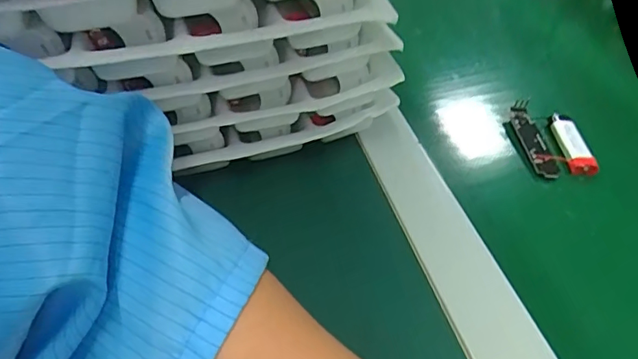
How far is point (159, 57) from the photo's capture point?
0.795 feet

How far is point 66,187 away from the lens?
0.576 feet

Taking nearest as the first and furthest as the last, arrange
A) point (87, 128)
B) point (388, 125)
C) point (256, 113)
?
point (87, 128) < point (256, 113) < point (388, 125)

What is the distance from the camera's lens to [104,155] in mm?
192

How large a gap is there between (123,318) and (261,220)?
7.48 inches

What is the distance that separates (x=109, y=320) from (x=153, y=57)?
121 mm

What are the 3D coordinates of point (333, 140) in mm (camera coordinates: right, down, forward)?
(10, -26, 347)

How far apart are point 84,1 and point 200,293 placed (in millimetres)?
135

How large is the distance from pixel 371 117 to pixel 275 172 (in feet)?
0.244

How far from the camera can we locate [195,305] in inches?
7.31

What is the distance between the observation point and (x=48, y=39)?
9.92 inches

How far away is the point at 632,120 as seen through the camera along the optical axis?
2.495 feet

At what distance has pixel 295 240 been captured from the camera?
398 mm

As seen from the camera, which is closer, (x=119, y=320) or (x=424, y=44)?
(x=119, y=320)

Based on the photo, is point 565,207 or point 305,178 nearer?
point 305,178

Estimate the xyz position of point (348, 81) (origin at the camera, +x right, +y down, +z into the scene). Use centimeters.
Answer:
(1.8, -6.1, 31.6)

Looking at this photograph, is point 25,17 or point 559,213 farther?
point 559,213

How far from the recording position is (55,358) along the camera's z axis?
187 mm

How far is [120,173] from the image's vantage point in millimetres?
201

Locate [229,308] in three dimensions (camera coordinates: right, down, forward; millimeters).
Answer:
(-33, 47, 186)

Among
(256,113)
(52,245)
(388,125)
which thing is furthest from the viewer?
(388,125)

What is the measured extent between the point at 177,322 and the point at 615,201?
83.3cm

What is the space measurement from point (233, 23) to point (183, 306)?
0.503 feet
